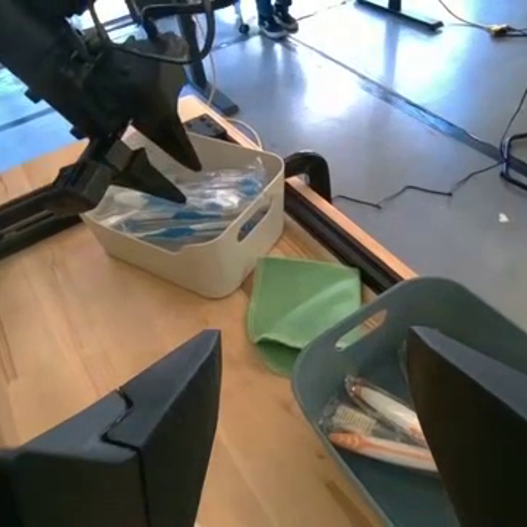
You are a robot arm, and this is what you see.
Prompt: In this wrist-cam shot, is the grey bin at column 458, row 315 on the left or the right side of the fingers?
Response: right

Prompt: Are my fingertips within 6 inches of the green cloth at column 297, row 306? Write 1 for yes and 0 for no.
Response: 0

